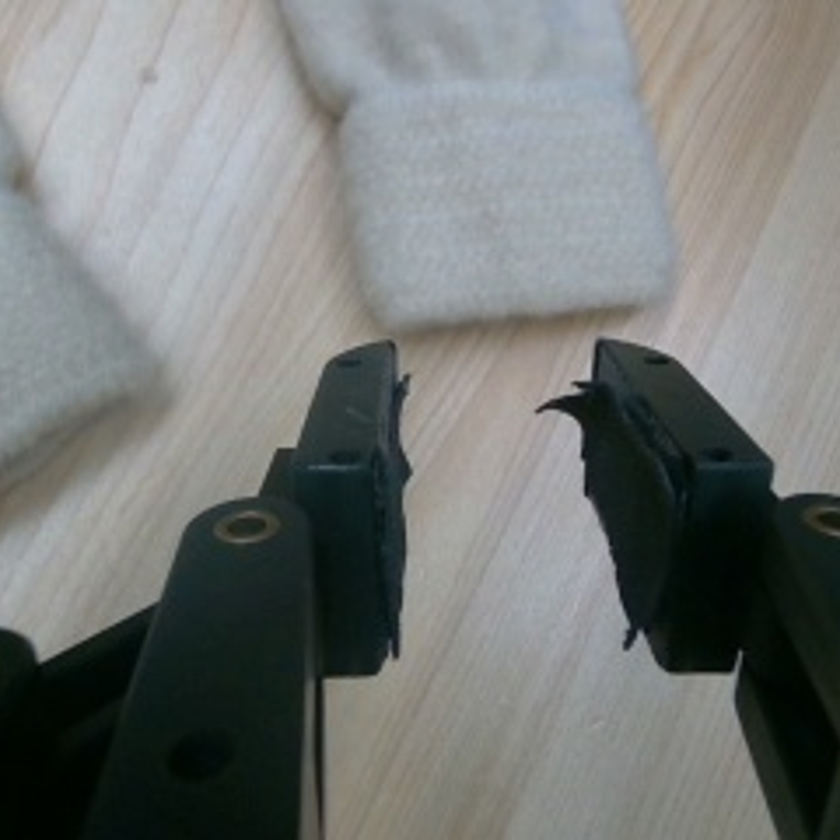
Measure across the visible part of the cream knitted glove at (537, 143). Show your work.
Real size ≈ 7.3 cm
Opposite edges: (345, 165), (644, 132)
Size in the image = sqrt((644 - 345)^2 + (165 - 132)^2) = 301 px
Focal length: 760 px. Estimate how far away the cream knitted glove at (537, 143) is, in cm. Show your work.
Distance = focal length * real size / size in the image = 760 * 7.3 / 301 = 18.4 cm
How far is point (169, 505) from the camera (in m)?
0.161
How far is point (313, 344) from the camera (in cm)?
17.4
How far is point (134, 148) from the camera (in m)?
0.177
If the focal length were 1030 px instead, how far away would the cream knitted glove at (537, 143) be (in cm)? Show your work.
Distance = focal length * real size / size in the image = 1030 * 7.3 / 301 = 25.0 cm
